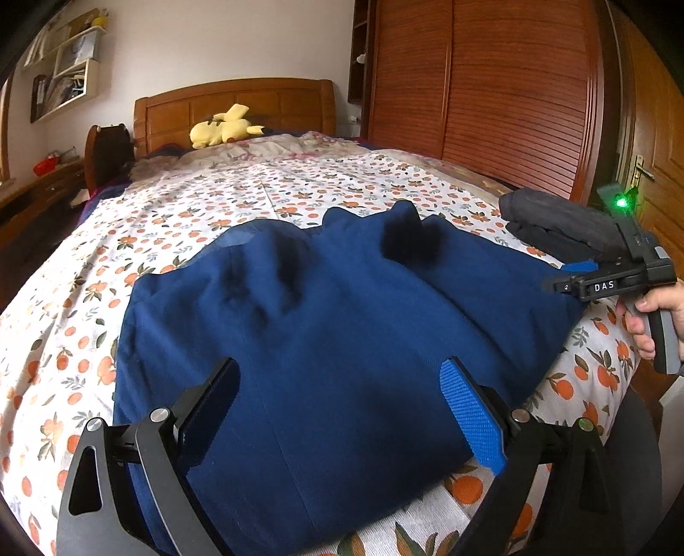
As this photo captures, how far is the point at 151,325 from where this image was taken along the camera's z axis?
0.661 ft

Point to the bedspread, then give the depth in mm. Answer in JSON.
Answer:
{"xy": [299, 184], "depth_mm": 691}

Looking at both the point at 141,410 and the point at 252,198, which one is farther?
the point at 252,198

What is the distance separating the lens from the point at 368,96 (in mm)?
1412

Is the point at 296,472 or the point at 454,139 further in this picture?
the point at 454,139

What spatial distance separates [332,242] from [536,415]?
11.48 inches

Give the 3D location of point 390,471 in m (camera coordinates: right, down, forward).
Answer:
(0.029, 0.106, 0.123)

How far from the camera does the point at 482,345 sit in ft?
0.611

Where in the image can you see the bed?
(64, 342)

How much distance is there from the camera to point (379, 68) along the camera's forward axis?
123.9 centimetres

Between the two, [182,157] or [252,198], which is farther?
[182,157]

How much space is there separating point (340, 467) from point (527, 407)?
0.506 ft

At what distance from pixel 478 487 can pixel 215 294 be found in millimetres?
284

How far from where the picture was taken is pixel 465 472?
123mm

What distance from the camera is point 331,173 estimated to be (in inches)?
31.52

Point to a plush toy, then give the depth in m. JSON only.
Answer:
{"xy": [225, 127], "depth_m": 1.288}

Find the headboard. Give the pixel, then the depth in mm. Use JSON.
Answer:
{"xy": [241, 98], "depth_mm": 1367}

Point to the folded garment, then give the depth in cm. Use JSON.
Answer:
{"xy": [325, 325], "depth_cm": 23.2}

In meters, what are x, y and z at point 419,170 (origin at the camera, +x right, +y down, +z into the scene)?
(0.259, -0.389, 0.783)

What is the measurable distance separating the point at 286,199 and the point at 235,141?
1108 millimetres

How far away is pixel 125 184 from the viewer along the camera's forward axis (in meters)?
0.845

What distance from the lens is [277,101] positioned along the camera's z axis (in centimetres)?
148.3
